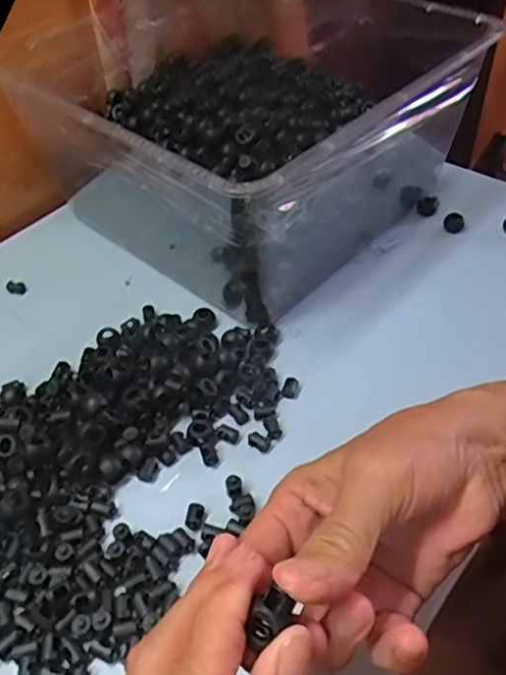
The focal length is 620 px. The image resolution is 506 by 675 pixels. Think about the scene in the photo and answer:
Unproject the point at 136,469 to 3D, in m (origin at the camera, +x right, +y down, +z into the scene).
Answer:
(-0.072, 0.081, 0.386)

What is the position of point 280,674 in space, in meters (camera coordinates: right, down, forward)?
(0.009, 0.106, 0.198)

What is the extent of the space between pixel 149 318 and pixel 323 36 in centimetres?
38.0

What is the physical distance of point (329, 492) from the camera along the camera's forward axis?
0.848 feet

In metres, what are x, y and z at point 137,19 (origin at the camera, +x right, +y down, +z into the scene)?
(-0.111, -0.307, 0.593)

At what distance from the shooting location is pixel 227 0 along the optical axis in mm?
662

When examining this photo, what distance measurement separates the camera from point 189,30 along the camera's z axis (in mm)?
631

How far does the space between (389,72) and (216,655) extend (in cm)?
58.5

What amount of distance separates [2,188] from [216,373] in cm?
30.4

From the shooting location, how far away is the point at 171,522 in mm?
360

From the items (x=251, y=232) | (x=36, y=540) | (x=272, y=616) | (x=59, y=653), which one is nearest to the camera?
(x=272, y=616)

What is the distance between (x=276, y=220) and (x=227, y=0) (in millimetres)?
404

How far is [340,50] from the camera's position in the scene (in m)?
0.648

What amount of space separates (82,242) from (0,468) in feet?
0.825

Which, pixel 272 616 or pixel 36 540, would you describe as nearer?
pixel 272 616

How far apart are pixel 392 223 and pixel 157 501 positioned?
32.5cm

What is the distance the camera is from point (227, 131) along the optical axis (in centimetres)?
50.3

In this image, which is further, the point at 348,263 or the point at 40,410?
the point at 348,263

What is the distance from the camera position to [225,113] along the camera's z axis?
53.4 cm

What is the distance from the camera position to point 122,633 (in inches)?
12.33

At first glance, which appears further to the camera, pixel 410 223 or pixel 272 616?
pixel 410 223

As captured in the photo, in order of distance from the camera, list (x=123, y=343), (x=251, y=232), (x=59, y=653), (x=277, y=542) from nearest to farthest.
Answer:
(x=277, y=542), (x=59, y=653), (x=251, y=232), (x=123, y=343)

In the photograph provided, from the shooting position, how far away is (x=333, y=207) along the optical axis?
0.442m
